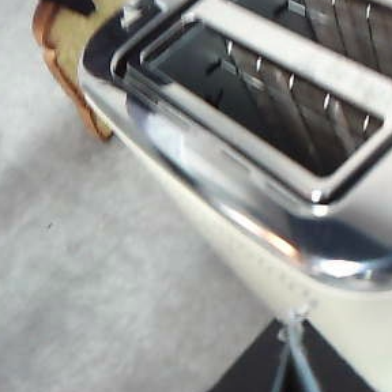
Please report the distance between the lens and the surface at (265,234). Answer in cm. Just the number. Answer: 22.2
Please report the distance between the lens and the surface at (350,47). Answer in cm. Just the number. Answer: 32.0
Please report the distance between the lens and the surface at (195,138). Answer in cm. Just the number. Answer: 26.2
Please report the distance between the lens and the surface at (57,122). Answer in cm. Just the number. Answer: 64.4
Please report the distance between the lens and the surface at (153,219). Answer in cm. Just the number. Answer: 51.1
Please report the distance between the lens and the surface at (373,112). Answer in cm. Just the number. Answer: 23.3
Please verify whether the lens is less than 37 centimetres from the surface at (352,200). Answer yes or no. Answer: yes
What is the true 3D distance from the surface at (352,200) to the surface at (195,138) in cm? Just the number. Answer: 7.8
